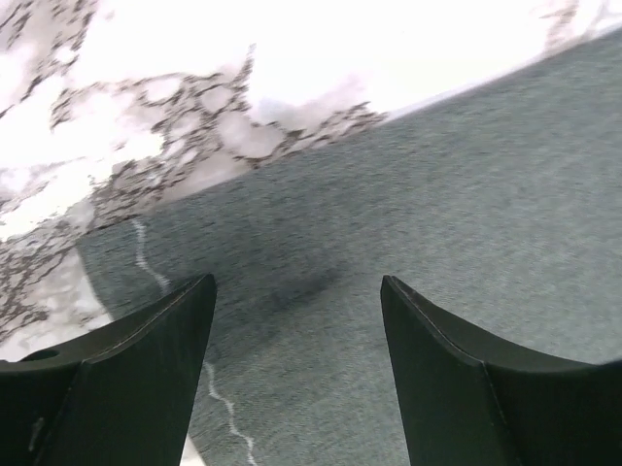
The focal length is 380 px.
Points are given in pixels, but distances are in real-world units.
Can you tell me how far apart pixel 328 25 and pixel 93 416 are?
0.142m

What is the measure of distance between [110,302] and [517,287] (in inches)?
7.76

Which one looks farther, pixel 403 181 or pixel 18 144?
pixel 403 181

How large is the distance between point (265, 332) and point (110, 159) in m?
0.093

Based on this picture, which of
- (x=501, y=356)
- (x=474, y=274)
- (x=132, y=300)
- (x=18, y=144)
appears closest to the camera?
(x=501, y=356)

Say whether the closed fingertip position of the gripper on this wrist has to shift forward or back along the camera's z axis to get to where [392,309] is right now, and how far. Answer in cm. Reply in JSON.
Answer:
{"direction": "back", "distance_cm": 2.0}

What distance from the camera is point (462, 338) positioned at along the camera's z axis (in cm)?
8.5

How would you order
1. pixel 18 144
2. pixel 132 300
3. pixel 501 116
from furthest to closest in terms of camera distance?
pixel 501 116
pixel 132 300
pixel 18 144

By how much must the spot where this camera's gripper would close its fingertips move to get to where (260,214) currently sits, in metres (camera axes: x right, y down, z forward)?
(-0.015, -0.028, 0.005)

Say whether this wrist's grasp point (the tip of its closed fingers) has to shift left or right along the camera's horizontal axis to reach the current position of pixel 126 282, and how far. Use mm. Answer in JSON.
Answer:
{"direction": "left", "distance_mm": 66}

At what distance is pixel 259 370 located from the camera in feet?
0.568

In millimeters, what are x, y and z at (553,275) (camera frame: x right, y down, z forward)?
(133, 21, 208)

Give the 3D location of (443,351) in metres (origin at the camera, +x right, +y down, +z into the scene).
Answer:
(0.027, 0.024, 0.078)

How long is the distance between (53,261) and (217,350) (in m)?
0.072

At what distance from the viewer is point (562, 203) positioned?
0.642 feet

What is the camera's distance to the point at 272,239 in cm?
15.8

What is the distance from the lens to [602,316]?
22.9cm

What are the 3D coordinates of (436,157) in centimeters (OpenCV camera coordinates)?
(5.5, -3.6, 16.9)

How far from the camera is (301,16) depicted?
0.454 ft

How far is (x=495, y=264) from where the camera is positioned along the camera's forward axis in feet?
0.639

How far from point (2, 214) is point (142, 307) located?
0.187 feet

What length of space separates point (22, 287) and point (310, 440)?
0.478ft

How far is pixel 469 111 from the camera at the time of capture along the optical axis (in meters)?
0.167

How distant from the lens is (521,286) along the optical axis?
20.4 cm

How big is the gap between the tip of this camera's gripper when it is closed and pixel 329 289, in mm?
27

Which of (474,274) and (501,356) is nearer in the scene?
(501,356)

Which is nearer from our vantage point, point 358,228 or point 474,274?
point 358,228
